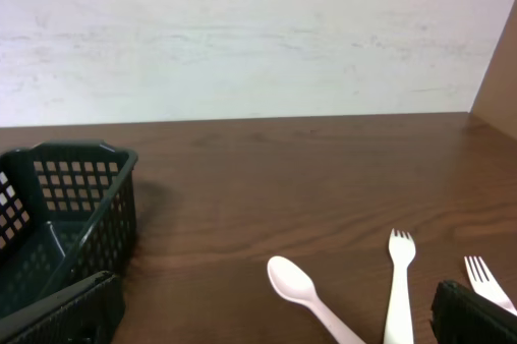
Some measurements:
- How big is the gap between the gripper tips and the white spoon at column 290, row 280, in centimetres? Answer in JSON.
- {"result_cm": 20.2}
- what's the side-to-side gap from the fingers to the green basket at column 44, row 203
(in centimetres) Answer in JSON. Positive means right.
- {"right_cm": -23.5}
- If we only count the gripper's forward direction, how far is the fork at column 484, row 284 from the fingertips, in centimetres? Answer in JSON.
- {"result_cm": 16.3}
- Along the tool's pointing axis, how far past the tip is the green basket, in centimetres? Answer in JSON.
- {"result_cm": 21.9}
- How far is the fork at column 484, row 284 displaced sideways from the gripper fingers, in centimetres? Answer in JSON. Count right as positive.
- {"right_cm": 19.1}
